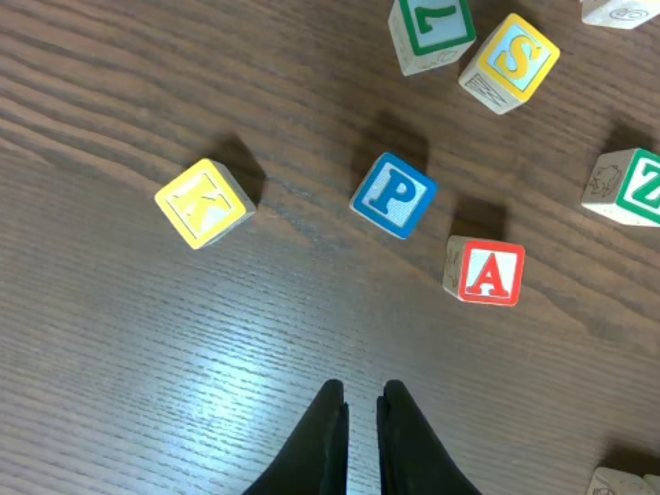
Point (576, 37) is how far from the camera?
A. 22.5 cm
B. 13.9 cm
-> A
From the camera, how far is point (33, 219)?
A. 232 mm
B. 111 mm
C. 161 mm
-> A
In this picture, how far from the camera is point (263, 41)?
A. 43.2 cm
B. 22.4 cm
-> B
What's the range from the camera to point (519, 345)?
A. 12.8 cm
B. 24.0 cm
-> B
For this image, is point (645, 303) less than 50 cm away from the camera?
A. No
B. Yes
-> B
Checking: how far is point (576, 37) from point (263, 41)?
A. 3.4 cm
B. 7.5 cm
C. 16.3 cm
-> C
